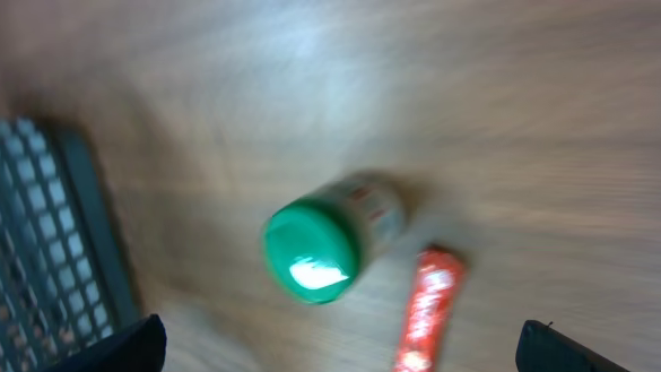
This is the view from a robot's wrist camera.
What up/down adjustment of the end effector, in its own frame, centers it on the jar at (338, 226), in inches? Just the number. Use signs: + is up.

-1.2

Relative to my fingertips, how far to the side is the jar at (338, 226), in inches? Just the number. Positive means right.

-0.1

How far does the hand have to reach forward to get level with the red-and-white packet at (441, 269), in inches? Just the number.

5.9

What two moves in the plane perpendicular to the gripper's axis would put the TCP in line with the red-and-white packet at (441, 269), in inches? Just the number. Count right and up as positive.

2.8, -3.3

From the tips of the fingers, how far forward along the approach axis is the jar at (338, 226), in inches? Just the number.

4.7

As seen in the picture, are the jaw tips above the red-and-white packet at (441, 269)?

no

